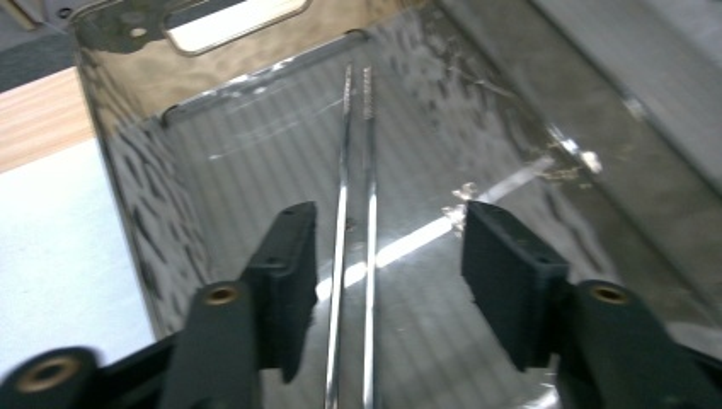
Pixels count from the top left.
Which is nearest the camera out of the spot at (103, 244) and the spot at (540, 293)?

The spot at (540, 293).

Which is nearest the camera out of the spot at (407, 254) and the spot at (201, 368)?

The spot at (201, 368).

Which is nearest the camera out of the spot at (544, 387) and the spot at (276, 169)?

The spot at (544, 387).

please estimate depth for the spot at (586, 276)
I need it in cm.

Approx. 19.0 cm.

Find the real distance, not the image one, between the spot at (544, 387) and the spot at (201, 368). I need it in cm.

Approx. 17.0 cm.

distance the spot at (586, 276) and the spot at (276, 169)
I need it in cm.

Approx. 17.8 cm.

